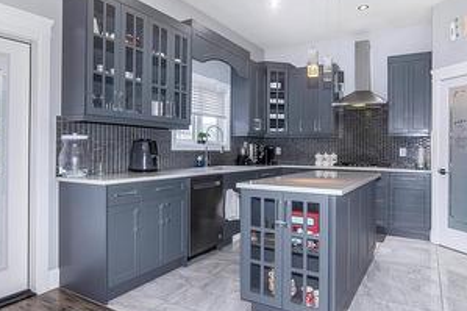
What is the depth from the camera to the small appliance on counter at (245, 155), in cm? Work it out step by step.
Edges: (244, 141), (244, 165)
Real size across the view ≈ 41.3 cm
Apparent size = 165 - 141 = 24 px
Focal length ≈ 340 px
Depth = focal length * real size / apparent size = 340 * 41.3 / 24 = 585.1 cm
